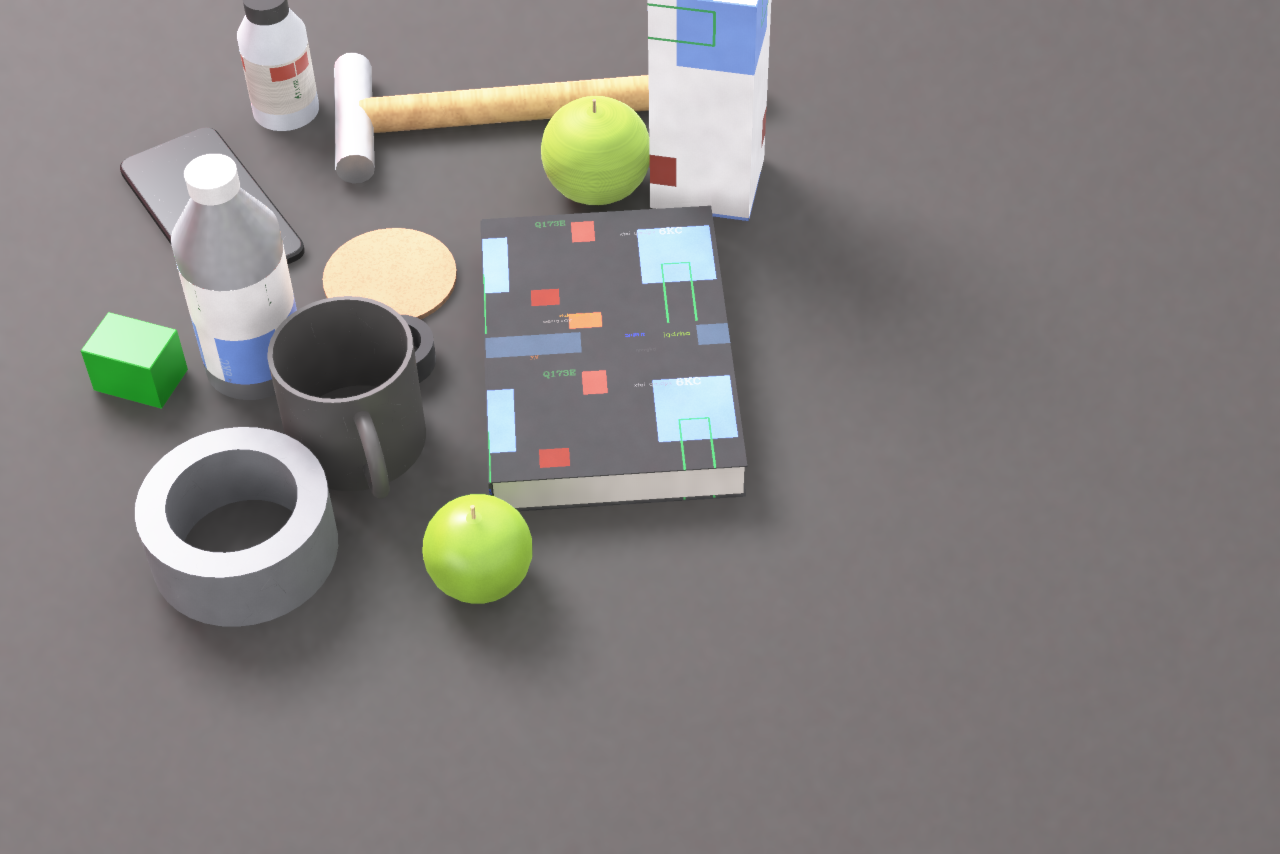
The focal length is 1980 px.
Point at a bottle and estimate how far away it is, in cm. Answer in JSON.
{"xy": [231, 277], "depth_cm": 117.3}
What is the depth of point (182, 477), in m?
1.158
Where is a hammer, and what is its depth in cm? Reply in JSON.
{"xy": [448, 109], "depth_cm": 140.2}
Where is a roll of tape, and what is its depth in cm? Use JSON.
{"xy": [220, 483], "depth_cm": 118.5}
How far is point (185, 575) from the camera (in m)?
1.111
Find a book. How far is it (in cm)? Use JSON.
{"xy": [608, 360], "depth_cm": 123.4}
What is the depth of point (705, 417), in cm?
120.2
